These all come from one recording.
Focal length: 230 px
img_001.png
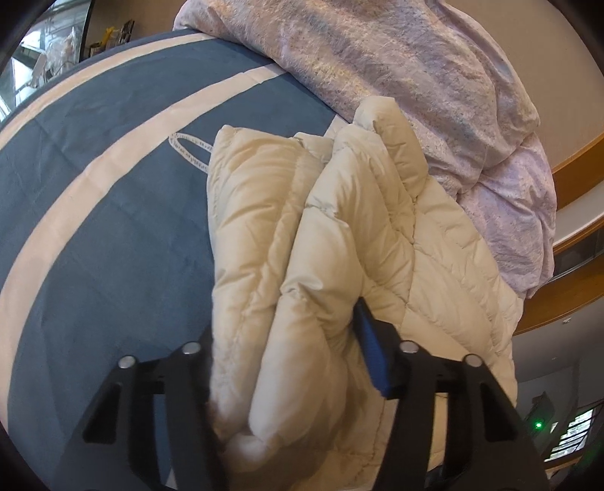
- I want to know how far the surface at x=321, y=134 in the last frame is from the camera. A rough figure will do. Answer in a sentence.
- From where the picture was taken, the surface at x=321, y=134 in the last frame is about 249 mm away.
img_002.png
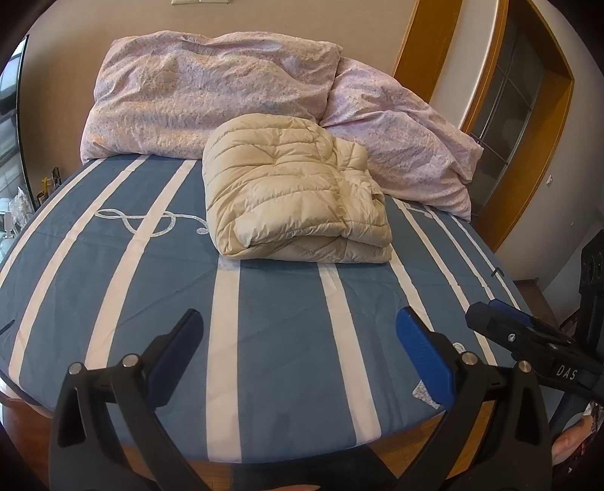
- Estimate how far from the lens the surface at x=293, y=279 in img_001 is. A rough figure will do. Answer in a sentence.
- The depth of the surface at x=293, y=279 in img_001 is 93 mm.
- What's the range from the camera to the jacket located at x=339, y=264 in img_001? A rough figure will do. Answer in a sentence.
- The depth at the jacket located at x=339, y=264 in img_001 is 98 mm.
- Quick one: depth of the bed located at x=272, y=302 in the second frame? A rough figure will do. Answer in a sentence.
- The depth of the bed located at x=272, y=302 in the second frame is 250 mm.
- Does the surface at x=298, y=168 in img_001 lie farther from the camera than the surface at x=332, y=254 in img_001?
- Yes
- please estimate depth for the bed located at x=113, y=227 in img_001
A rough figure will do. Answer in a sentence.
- The bed located at x=113, y=227 in img_001 lies at roughly 98 mm from the camera.
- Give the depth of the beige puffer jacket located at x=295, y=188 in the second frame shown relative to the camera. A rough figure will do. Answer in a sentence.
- The beige puffer jacket located at x=295, y=188 in the second frame shown appears at a camera distance of 275 mm.
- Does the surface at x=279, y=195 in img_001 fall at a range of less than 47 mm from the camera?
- No
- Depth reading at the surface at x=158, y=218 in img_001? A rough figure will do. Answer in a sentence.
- Measured from the camera, the surface at x=158, y=218 in img_001 is 116 mm away.
